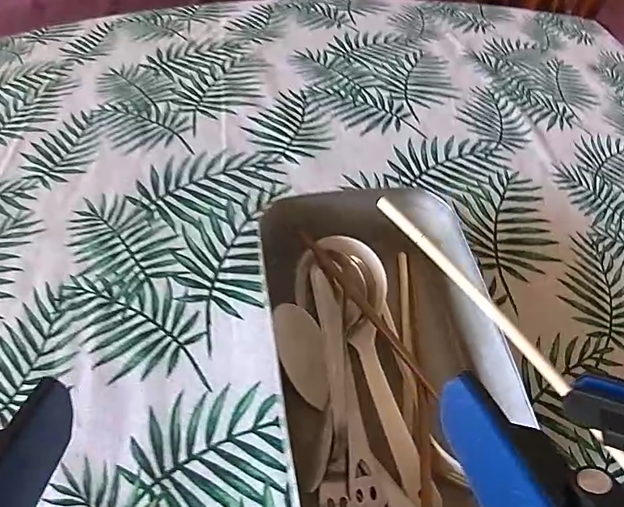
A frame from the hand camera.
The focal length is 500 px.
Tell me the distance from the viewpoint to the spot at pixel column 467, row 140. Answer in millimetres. Depth: 432 millimetres.
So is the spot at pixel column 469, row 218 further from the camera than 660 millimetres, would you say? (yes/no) no
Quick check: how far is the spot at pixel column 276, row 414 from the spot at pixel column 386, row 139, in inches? Around 10.2 inches, point to point.
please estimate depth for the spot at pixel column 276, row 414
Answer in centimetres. About 26.5 centimetres.
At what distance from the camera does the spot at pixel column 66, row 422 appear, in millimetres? It's roughly 105 millimetres from the lens.
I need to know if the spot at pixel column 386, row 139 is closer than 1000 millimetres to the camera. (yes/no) yes
